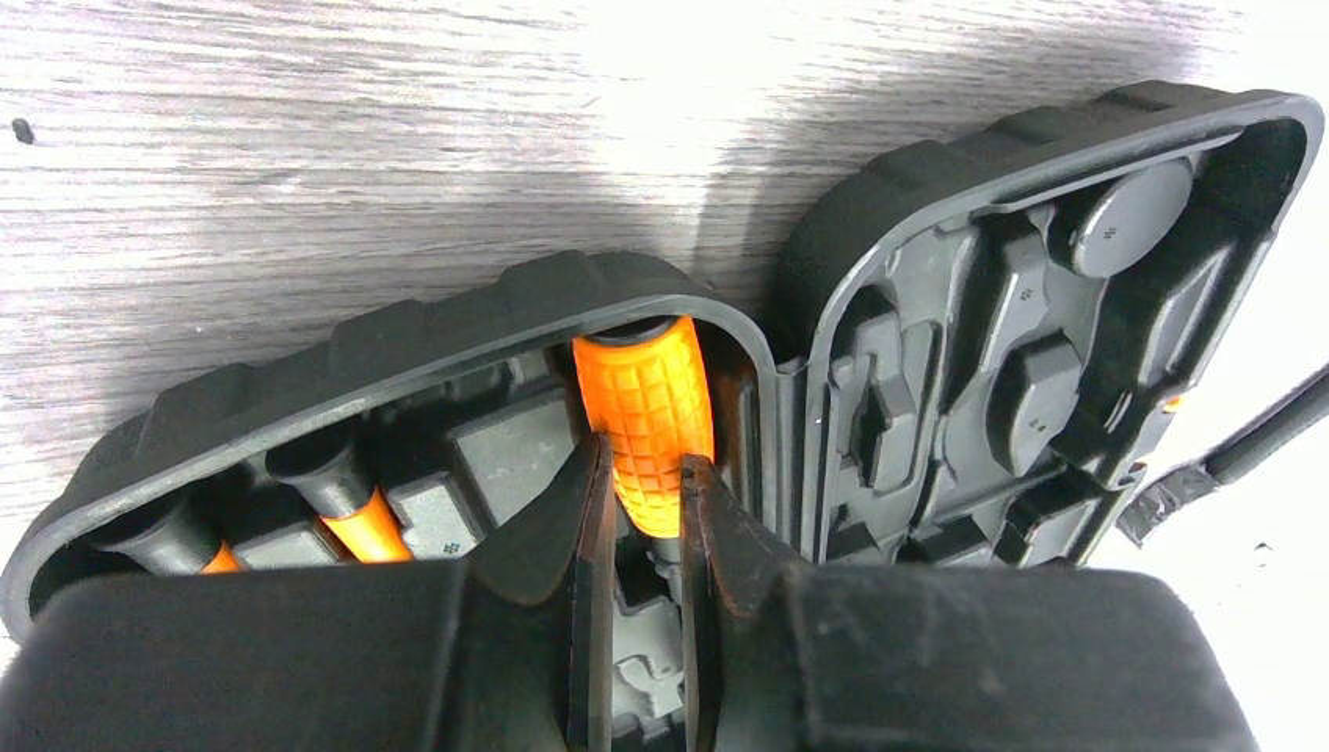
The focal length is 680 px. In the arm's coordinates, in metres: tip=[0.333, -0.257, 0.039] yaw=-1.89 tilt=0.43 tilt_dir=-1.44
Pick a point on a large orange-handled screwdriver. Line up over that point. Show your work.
Large orange-handled screwdriver: at (638, 361)
Spot straight below the gripper: (649, 460)
Error right in the picture ≈ -0.003 m
Error up in the picture ≈ 0.031 m
Picture right, in the arm's axes = (cos(yaw), sin(yaw)) = (cos(-1.89), sin(-1.89)) = (-0.314, -0.949)
Picture up, in the arm's axes = (-sin(yaw), cos(yaw)) = (0.949, -0.314)
Move = error right · picture right + error up · picture up = -0.003 · (-0.314, -0.949) + 0.031 · (0.949, -0.314) = (0.030, -0.007) m
New position = tip + move = (0.333, -0.257) + (0.030, -0.007) = (0.363, -0.264) m
Length of the move = √(0.030² + (-0.007)²) = 0.031 m
Already lined up (within 0.02 m)? 0.031 ≥ 0.02, so no
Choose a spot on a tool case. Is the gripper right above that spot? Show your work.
Tool case: at (1017, 270)
Spot straight below the gripper: (649, 460)
Error right in the picture ≈ 0.102 m
Error up in the picture ≈ 0.022 m
Picture right, in the arm's axes = (cos(yaw), sin(yaw)) = (cos(-1.89), sin(-1.89)) = (-0.314, -0.949)
Picture up, in the arm's axes = (-sin(yaw), cos(yaw)) = (0.949, -0.314)
Move = error right · picture right + error up · picture up = 0.102 · (-0.314, -0.949) + 0.022 · (0.949, -0.314) = (-0.011, -0.104) m
New position = tip + move = (0.333, -0.257) + (-0.011, -0.104) = (0.322, -0.361) m
Length of the move = √((-0.011)² + (-0.104)²) = 0.105 m
Lined up (within 0.02 m)? 0.105 ≥ 0.02, so no
